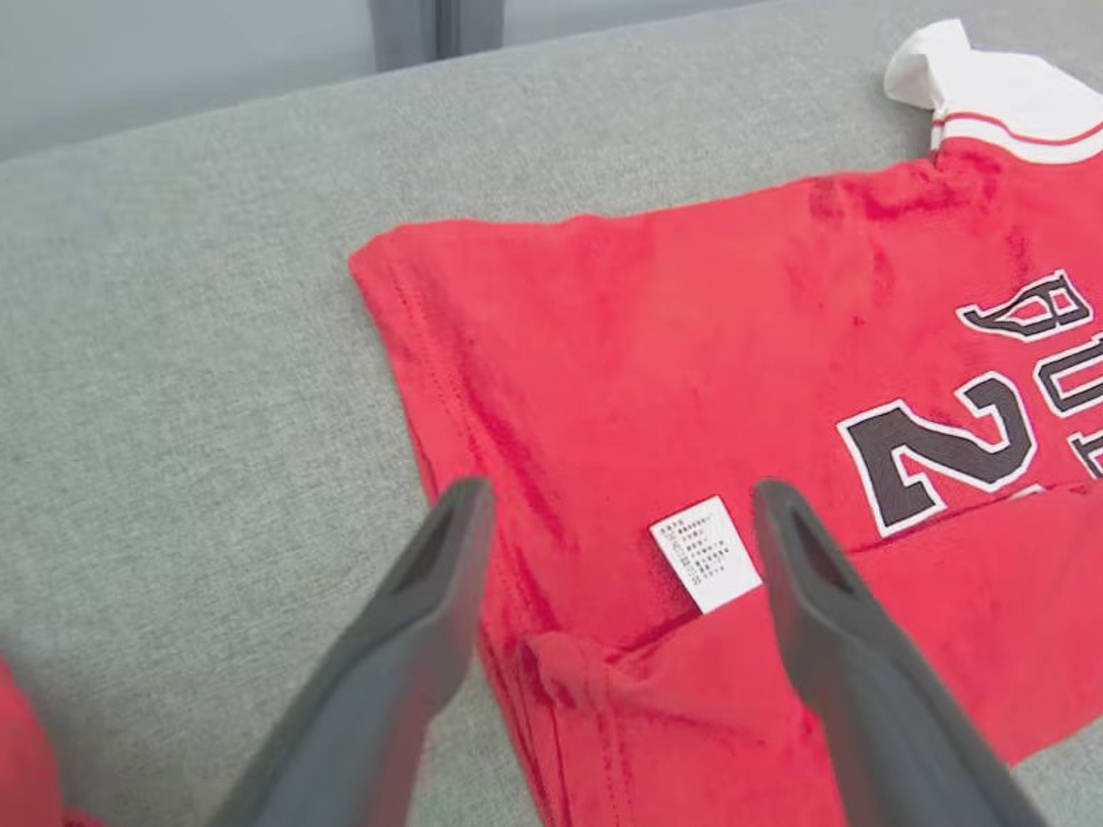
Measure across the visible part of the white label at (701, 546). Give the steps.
Actual size ≈ 3.3 cm
Edges: (683, 509), (729, 602)
Size in the image = √((729 - 683)² + (602 - 509)²) = 104 px
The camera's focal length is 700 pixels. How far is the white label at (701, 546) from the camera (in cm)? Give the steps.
Distance = focal length × actual size / size in the image = 700 × 3.3 / 104 = 22.2 cm
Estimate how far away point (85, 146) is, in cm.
25.9
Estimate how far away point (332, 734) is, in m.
0.07
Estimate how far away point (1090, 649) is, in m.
0.25
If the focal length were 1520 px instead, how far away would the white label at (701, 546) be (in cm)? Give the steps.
Distance = focal length × actual size / size in the image = 1520 × 3.3 / 104 = 48.2 cm
